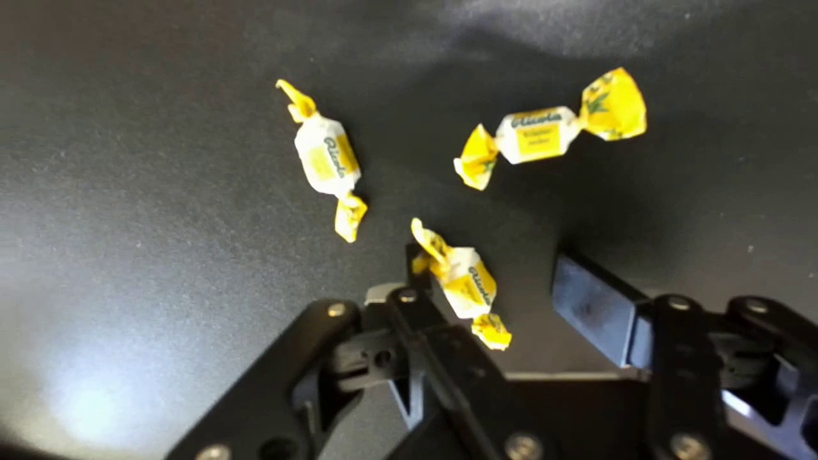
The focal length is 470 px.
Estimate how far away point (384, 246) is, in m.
0.174
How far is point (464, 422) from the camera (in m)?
0.077
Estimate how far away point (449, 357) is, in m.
0.093
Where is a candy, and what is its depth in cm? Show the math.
Position in the image: (322, 142)
Opposite edges: (302, 93), (357, 233)
Size in pixels = sqrt((357 - 302)**2 + (233 - 93)**2) = 150 px
Actual size ~ 5.1 cm
Distance = focal length * actual size / size in pixels = 470 * 5.1 / 150 = 16.0 cm
